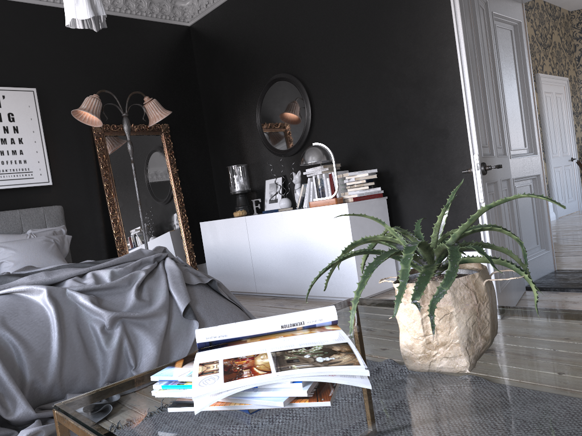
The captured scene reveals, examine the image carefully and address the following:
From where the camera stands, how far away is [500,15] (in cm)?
404

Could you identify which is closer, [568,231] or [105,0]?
[105,0]

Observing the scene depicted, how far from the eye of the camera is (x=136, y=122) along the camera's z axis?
6.22m

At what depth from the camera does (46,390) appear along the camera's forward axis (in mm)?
2683

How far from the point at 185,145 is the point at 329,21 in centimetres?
261

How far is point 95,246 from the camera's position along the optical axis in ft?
19.0

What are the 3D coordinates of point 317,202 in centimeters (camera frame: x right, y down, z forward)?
(25, -24, 464)

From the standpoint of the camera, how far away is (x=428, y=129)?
4.40 m

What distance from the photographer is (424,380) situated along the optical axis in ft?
3.30

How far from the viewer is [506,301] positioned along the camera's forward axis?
3.29 m

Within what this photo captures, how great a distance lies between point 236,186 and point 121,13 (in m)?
2.54

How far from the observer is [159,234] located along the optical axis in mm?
6183

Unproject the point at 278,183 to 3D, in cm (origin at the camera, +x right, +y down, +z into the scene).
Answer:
(-14, -52, 589)

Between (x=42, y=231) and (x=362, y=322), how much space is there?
15.2 ft

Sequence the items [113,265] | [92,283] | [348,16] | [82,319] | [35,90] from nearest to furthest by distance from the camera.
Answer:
[82,319]
[92,283]
[113,265]
[348,16]
[35,90]

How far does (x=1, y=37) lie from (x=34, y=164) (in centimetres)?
136

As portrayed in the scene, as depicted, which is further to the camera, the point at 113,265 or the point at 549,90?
the point at 549,90

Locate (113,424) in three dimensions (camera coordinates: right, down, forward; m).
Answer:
(-0.36, 0.40, 1.01)

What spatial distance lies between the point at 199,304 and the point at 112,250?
295cm

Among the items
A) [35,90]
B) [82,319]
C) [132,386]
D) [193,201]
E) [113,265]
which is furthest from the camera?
[193,201]

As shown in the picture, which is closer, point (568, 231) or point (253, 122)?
point (253, 122)

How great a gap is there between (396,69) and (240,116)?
2.35 metres

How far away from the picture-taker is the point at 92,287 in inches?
122
